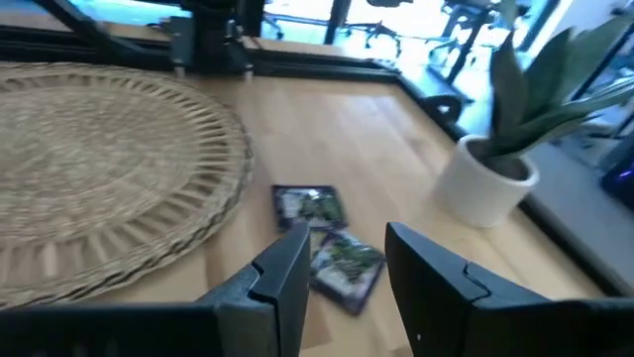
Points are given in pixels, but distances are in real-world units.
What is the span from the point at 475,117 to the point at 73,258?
3.138m

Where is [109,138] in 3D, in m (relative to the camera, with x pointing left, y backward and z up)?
(0.240, -0.356, 0.046)

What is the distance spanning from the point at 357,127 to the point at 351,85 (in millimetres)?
148

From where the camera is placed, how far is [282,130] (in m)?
0.454

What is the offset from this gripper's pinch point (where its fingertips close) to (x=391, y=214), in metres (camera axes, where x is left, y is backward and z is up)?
(-0.068, -0.268, -0.023)

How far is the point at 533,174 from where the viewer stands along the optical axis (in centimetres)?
36.9

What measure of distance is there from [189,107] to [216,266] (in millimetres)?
250

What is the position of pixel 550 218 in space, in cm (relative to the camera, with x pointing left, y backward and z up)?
(-29.2, -41.2, -5.1)

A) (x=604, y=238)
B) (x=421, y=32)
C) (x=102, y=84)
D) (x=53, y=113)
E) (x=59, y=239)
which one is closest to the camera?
(x=59, y=239)

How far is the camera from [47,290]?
0.226 meters

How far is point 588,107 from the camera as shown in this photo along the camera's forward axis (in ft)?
0.943

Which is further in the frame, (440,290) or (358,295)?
(358,295)

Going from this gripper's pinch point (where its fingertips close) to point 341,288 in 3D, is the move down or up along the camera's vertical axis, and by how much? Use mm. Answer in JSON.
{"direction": "down", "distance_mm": 78}

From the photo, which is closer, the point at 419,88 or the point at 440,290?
the point at 440,290

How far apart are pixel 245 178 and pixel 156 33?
0.418 metres

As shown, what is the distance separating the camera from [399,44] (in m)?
3.683

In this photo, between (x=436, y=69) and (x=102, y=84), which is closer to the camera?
(x=102, y=84)

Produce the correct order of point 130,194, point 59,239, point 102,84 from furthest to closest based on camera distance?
point 102,84
point 130,194
point 59,239

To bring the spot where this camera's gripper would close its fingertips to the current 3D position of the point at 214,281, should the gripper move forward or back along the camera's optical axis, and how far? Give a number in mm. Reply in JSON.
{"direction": "forward", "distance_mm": 157}

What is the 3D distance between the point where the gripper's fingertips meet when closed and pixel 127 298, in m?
0.217

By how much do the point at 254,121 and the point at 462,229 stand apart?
30.8 centimetres

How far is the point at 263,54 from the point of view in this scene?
59.5 cm

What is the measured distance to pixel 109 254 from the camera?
25.8 cm

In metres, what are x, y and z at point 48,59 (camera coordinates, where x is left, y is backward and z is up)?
(0.391, -0.451, 0.169)

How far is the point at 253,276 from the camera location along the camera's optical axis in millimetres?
67

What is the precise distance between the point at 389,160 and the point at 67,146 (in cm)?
38.4

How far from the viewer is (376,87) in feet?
2.108
